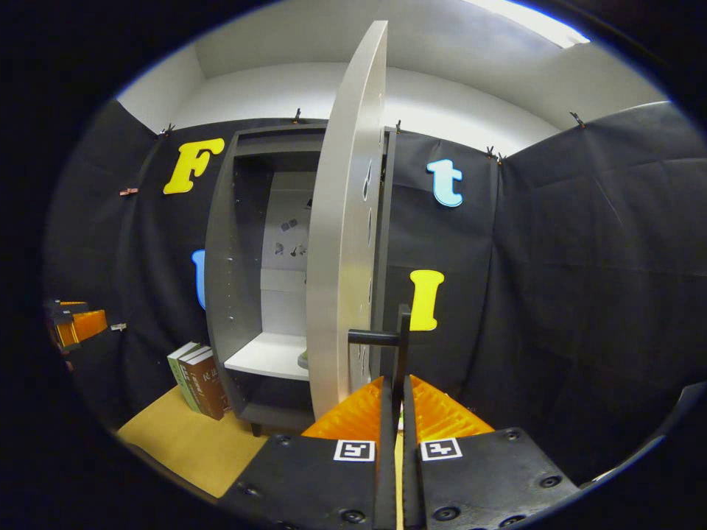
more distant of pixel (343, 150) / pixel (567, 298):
pixel (567, 298)
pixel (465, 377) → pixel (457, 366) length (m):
0.129
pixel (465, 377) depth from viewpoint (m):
1.173
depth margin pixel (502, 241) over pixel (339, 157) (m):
0.940
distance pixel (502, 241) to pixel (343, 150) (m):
1.235
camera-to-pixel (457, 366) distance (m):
1.160
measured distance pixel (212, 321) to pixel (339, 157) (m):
0.516
